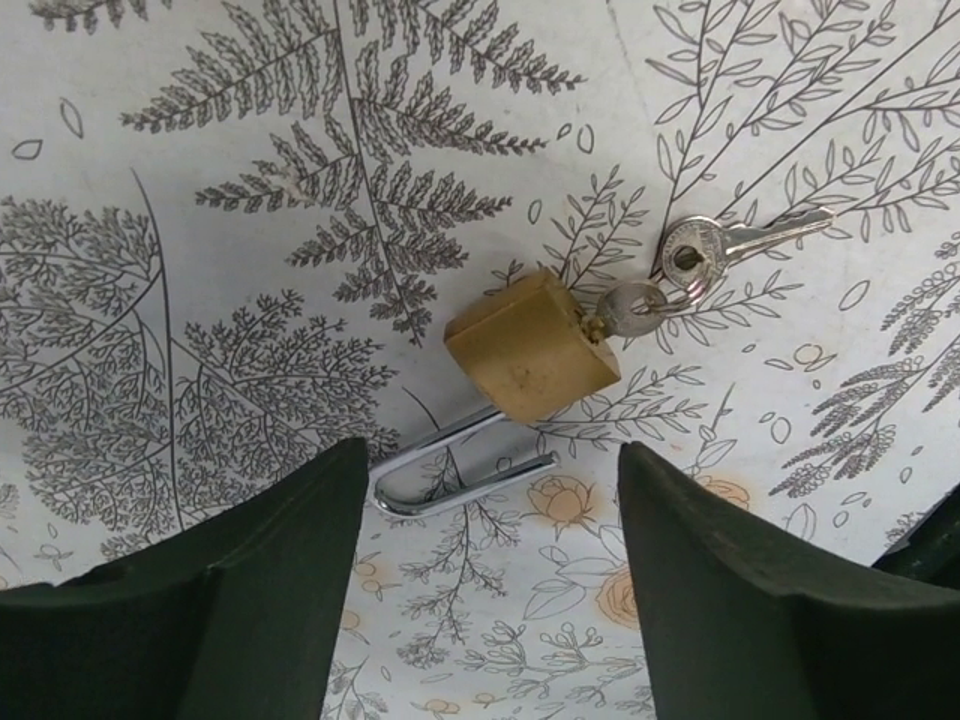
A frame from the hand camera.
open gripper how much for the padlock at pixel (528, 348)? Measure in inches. 1.1 in.
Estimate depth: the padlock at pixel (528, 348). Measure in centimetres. 13.2 cm.
